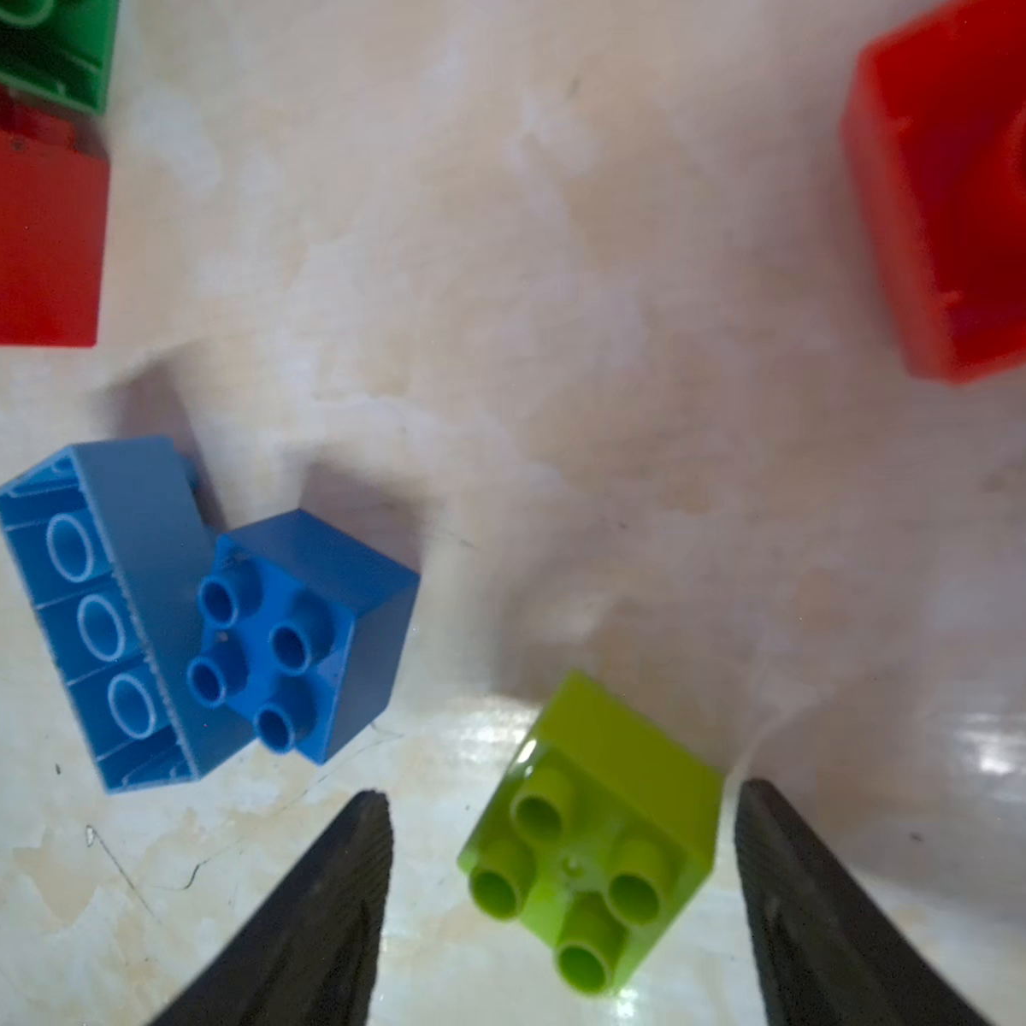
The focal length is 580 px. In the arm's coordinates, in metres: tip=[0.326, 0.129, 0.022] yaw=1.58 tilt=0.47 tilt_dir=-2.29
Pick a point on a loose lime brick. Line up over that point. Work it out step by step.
Loose lime brick: pixel (594, 834)
Where the gripper would land: (566, 821)
Offset right in the image ≈ 0.006 m
Offset up in the image ≈ 0.002 m
Image right, in the arm's axes = (cos(yaw), sin(yaw)) = (cos(1.58), sin(1.58)) = (-0.009, 1.000)
Image up, in the arm's axes = (-sin(yaw), cos(yaw)) = (-1.000, -0.009)
Move = offset right × image right + offset up × image up = 0.006 × (-0.009, 1.000) + 0.002 × (-1.000, -0.009) = (-0.002, 0.006) m
Goal = tip + move = (0.326, 0.129) + (-0.002, 0.006) = (0.324, 0.135) m
Length of the move = √((-0.002)² + 0.006²) = 0.006 m
Lined up already (within 0.02 m)? 0.006 < 0.02, so yes
